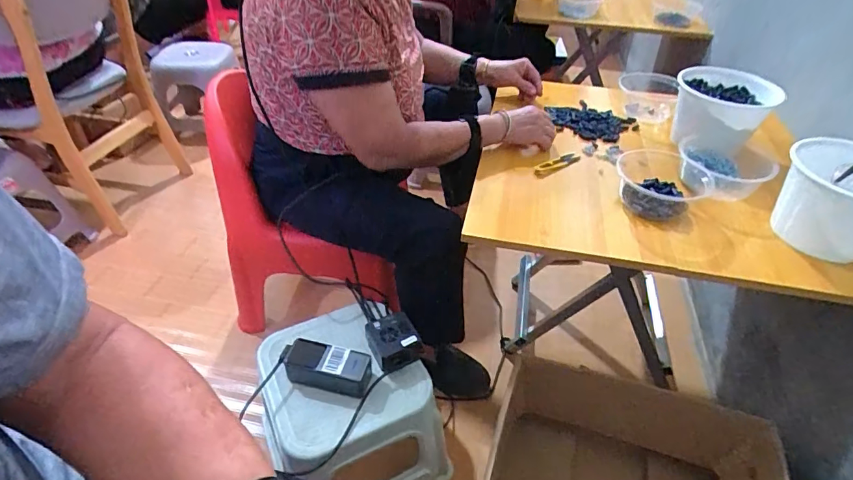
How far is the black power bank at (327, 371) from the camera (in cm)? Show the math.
Opposite edges: (285, 356), (371, 378)
Real span ≈ 14.5 cm
Apparent span = sqrt((371 - 285)^2 + (378 - 356)^2) = 89 px
Focal length ≈ 470 px
Distance = focal length * real span / apparent span = 470 * 14.5 / 89 = 76.6 cm
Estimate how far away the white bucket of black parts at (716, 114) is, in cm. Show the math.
Opposite edges: (677, 99), (786, 99)
Real span ≈ 19.2 cm
Apparent span = 786 - 677 = 109 px
Distance = focal length * real span / apparent span = 470 * 19.2 / 109 = 82.8 cm
